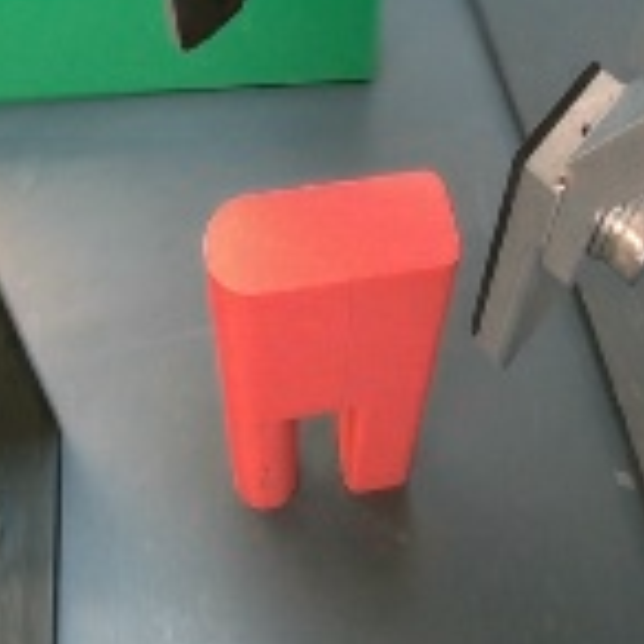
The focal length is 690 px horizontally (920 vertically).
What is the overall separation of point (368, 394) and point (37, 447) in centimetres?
12.4

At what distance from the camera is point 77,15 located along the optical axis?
11.75 inches

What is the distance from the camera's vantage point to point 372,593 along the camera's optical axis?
0.235m

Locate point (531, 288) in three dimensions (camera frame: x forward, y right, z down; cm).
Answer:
(12.9, 3.9, -0.5)

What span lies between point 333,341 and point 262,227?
0.099ft

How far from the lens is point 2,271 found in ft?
0.937

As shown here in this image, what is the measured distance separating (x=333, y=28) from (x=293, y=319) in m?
0.177

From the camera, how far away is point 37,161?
31.2cm

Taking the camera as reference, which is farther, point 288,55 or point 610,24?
point 288,55

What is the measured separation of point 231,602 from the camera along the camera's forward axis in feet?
0.763

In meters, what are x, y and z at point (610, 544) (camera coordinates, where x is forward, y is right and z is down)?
(0.245, 0.101, 0.058)

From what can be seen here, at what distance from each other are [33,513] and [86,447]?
0.026 m

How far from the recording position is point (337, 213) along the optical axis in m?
0.173

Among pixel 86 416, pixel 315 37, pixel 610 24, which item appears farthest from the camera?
pixel 315 37

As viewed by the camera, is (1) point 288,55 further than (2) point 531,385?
Yes

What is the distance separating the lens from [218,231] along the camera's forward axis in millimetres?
170

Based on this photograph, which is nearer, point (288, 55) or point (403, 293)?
point (403, 293)

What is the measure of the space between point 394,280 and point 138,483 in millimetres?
127

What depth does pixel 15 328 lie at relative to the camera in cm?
21.0

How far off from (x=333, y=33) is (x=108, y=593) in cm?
20.5

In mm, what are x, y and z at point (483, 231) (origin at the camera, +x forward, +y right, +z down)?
(302, 70, -30)

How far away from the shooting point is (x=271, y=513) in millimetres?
246

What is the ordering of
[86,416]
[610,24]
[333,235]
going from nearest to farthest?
[333,235], [86,416], [610,24]
